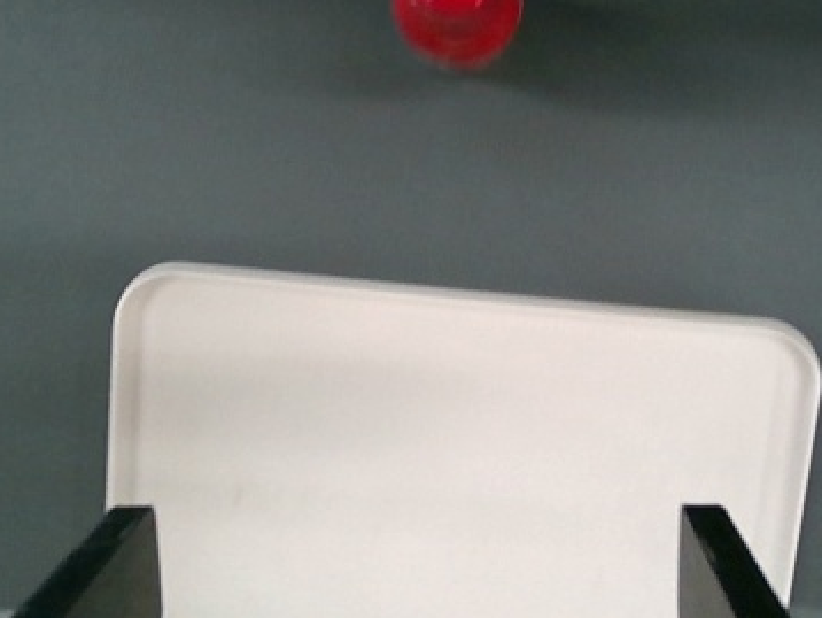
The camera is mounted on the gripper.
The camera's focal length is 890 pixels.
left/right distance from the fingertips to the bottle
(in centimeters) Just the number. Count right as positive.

0.6

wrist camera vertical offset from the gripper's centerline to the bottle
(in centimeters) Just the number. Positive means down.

-11.0

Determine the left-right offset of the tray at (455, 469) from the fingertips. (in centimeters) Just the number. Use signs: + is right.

0.3

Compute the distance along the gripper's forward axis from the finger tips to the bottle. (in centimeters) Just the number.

18.8

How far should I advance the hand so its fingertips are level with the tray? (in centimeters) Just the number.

31.6

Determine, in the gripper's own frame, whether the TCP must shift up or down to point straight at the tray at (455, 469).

down

